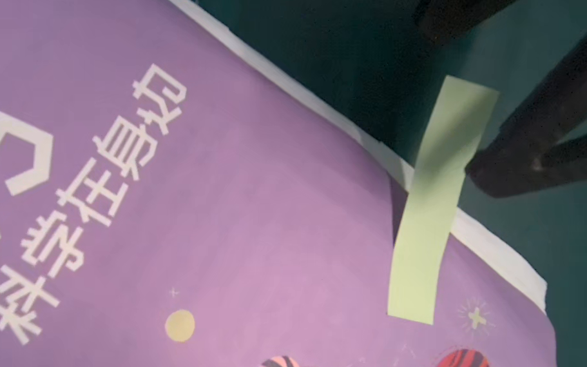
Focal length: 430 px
For this image, is the camera closer to the point at (206, 315) or not, when compared with the pale green sticky note @ (429, 215)? Write 1 for yes and 0 for no.
=> 1
Give me the direct distance from the point at (91, 129) to the pale green sticky note @ (429, 215). Answer in mm.
=> That's roughly 115 mm.
distance from camera to the point at (43, 51), in mm?
=> 124 mm.
I want the one farther from the camera, the point at (488, 320) or the point at (474, 231).
=> The point at (474, 231) is farther.
Which has the lower depth value, the point at (91, 129) or the point at (366, 51)?
=> I'd say the point at (91, 129).
